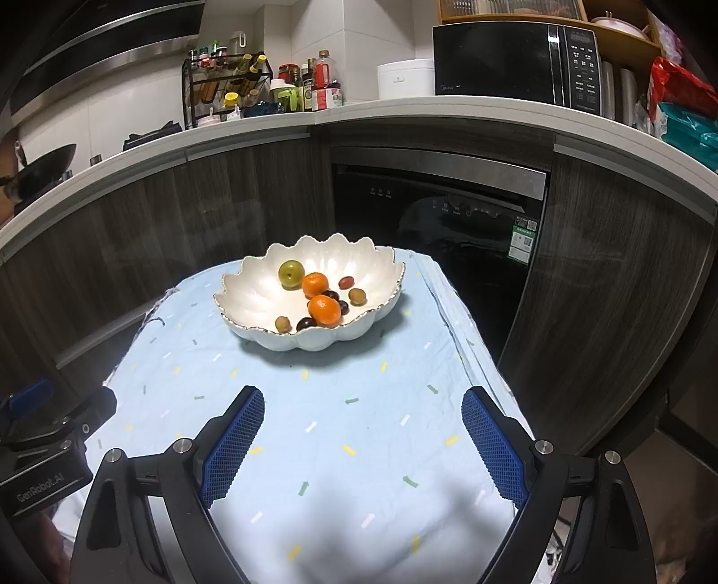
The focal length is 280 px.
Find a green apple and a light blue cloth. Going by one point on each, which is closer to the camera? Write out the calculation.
Green apple: at (291, 273), depth ~ 46.0 cm
Light blue cloth: at (350, 404), depth ~ 28.8 cm
Comparison: 28.8 < 46.0
Answer: light blue cloth
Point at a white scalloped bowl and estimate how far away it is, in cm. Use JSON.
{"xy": [251, 301], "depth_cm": 43.5}
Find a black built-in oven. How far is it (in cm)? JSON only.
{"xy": [440, 216], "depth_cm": 55.0}
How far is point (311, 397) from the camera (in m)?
0.30
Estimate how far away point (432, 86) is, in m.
0.59
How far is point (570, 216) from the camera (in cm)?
33.9
